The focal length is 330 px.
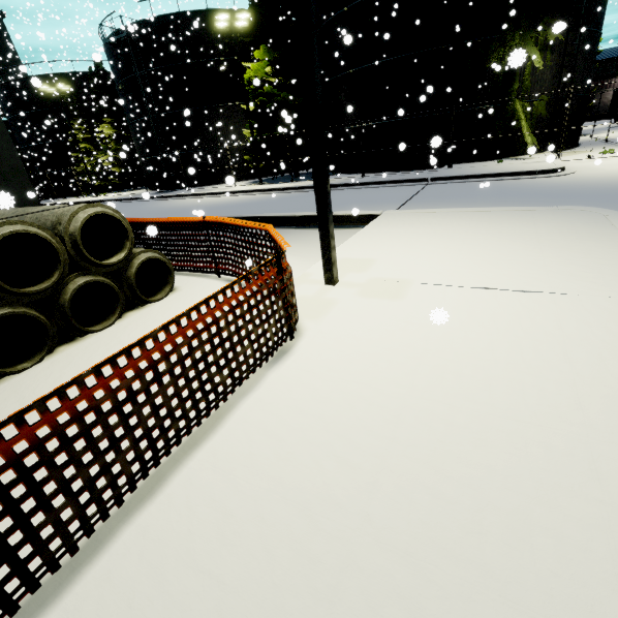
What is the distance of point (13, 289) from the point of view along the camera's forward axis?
423 centimetres

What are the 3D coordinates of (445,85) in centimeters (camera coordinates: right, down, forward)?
(753, -1232, 1793)

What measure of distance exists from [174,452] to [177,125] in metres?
31.7

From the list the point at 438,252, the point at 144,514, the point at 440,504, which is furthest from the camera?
the point at 438,252

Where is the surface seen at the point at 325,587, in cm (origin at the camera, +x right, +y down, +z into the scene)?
(8, 147, 178)

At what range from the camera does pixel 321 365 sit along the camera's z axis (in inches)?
137

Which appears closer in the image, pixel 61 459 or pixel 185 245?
pixel 61 459

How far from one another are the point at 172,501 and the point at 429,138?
22.0 meters

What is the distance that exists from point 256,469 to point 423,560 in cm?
121

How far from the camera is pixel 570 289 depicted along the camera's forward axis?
4.27m

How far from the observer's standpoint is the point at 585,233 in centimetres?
616

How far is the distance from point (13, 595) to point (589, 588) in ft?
9.66

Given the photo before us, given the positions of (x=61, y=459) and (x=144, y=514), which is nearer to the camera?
(x=144, y=514)

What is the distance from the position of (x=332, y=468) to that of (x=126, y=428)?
1.44 metres

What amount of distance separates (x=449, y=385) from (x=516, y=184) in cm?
1322

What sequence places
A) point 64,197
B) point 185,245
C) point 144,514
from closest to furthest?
point 144,514
point 185,245
point 64,197

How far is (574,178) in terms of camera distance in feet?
41.1

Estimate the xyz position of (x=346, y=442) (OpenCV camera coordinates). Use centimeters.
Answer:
(29, 103, 258)

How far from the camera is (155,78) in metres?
26.4

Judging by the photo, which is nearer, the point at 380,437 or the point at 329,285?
the point at 380,437

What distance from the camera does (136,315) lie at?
5.63m

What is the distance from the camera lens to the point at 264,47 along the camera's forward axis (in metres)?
21.0

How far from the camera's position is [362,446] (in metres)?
2.53
